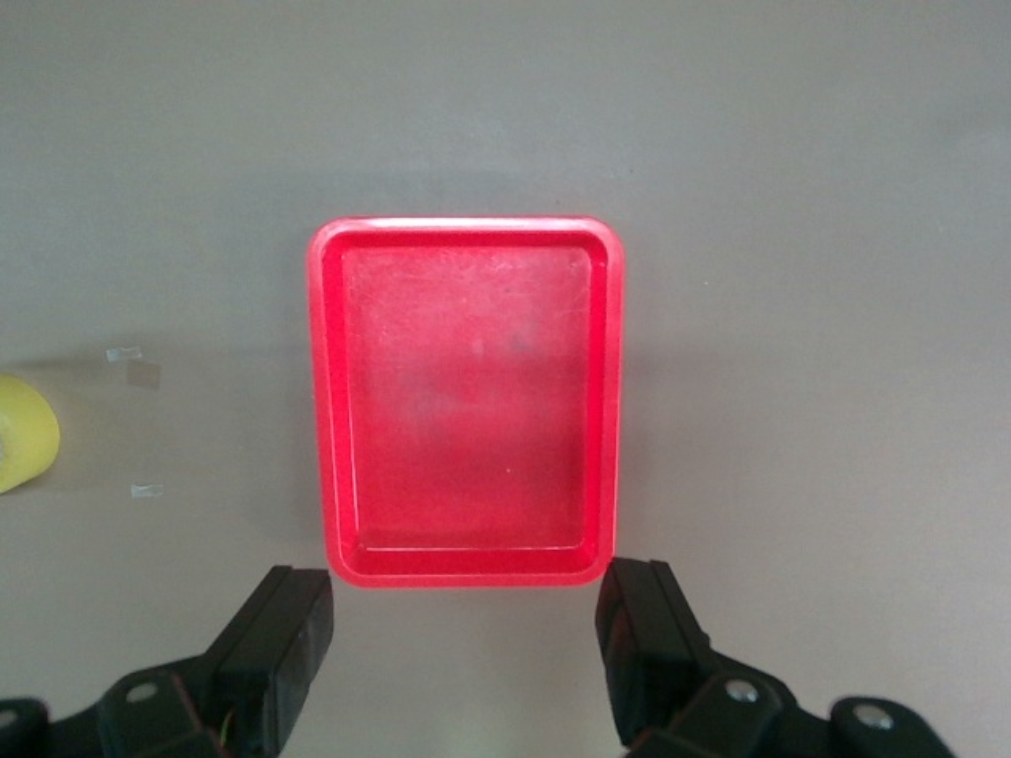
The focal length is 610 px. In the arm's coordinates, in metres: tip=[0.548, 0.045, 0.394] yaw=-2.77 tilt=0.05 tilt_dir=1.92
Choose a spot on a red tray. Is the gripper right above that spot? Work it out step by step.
Red tray: at (468, 231)
Where the gripper would land: (493, 374)
Gap right in the image ≈ -0.018 m
Gap up in the image ≈ 0.124 m
Image right, in the arm's axes = (cos(yaw), sin(yaw)) = (cos(-2.77), sin(-2.77)) = (-0.932, -0.363)
Image up, in the arm's axes = (-sin(yaw), cos(yaw)) = (0.363, -0.932)
Move = gap right · image right + gap up · image up = -0.018 · (-0.932, -0.363) + 0.124 · (0.363, -0.932) = (0.062, -0.109) m
Target = tip + move = (0.548, 0.045) + (0.062, -0.109) = (0.610, -0.064) m
Length of the move = √(0.062² + (-0.109)²) = 0.125 m
Lined up (within 0.02 m)? 0.125 ≥ 0.02, so no
